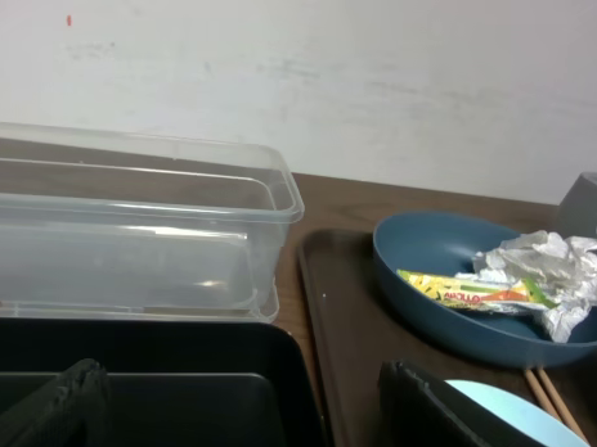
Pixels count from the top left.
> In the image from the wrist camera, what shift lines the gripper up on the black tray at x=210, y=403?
2.0 cm to the left; 14.7 cm down.
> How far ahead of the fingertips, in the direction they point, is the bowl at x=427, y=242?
33.0 cm.
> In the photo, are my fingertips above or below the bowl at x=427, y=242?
Below.
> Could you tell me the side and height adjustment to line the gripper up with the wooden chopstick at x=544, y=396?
22.7 cm to the right; 17.4 cm down.
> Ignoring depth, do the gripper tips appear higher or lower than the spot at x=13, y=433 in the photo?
Higher.
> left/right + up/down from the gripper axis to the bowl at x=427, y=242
20.2 cm to the right; 13.6 cm down.
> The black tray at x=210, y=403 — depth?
27.1 cm.
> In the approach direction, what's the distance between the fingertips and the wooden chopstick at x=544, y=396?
15.3 cm.
